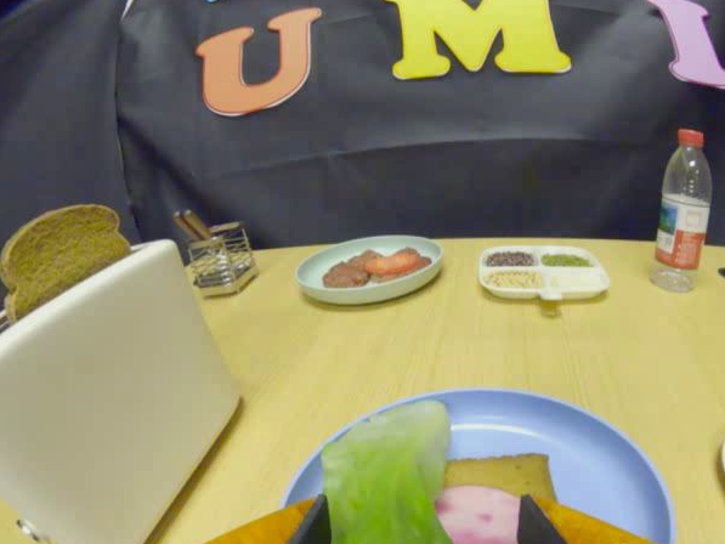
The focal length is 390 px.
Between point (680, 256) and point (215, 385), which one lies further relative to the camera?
point (680, 256)

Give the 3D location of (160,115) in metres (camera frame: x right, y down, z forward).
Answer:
(-0.537, -0.480, 0.827)

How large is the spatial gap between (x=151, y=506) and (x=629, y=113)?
3.101ft

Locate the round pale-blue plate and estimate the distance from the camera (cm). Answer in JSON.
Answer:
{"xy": [607, 459], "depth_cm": 16.5}

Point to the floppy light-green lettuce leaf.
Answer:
(391,526)

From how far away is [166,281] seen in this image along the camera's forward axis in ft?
0.792

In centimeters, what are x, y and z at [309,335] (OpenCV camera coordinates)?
(-6.1, 8.0, 43.5)

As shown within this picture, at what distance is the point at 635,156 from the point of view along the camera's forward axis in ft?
2.010

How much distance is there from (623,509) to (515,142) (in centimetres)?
72.6

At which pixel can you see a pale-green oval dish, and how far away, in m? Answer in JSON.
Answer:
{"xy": [368, 271], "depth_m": 0.551}

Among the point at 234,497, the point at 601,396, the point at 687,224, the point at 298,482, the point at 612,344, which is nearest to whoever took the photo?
the point at 298,482

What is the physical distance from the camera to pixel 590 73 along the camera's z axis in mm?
583

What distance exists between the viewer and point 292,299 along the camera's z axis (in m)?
0.551

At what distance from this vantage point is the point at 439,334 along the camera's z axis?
0.386 metres

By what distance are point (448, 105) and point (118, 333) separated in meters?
0.724

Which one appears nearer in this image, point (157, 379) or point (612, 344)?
point (157, 379)

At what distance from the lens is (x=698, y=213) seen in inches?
12.82

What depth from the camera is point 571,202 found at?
27.36 inches

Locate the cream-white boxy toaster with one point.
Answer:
[90,406]

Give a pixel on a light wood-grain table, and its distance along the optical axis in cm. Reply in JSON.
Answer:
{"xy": [521, 343], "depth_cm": 34.1}

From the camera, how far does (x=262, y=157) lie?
0.831 metres

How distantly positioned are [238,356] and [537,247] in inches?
17.41
